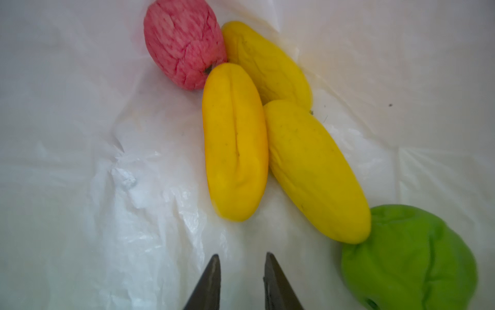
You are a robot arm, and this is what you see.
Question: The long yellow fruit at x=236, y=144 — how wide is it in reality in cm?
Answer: 4.6 cm.

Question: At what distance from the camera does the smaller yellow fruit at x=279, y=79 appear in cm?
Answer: 16.5 cm.

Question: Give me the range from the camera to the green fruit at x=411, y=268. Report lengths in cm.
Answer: 10.5 cm.

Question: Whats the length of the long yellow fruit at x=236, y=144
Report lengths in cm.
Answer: 11.4 cm.

